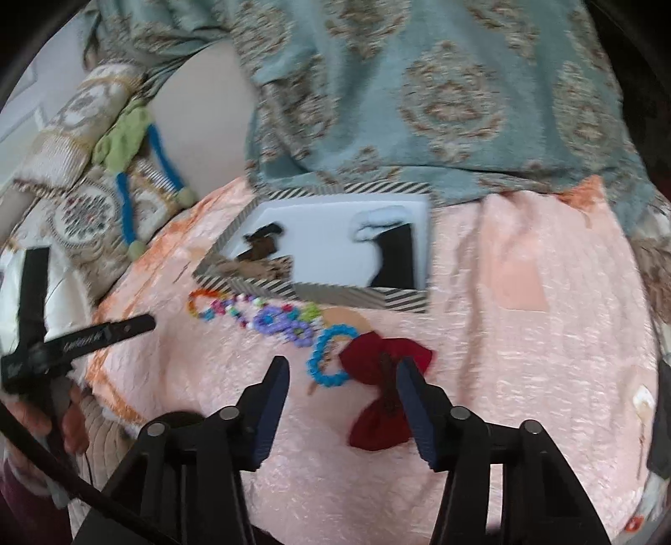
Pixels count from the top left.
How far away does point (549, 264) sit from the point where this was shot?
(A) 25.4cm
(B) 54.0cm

A

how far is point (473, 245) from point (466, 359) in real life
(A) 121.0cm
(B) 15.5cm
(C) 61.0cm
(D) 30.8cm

B

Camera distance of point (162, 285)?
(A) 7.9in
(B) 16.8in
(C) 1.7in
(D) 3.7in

B

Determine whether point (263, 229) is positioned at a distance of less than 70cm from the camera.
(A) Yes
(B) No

A

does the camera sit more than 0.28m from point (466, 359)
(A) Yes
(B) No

B

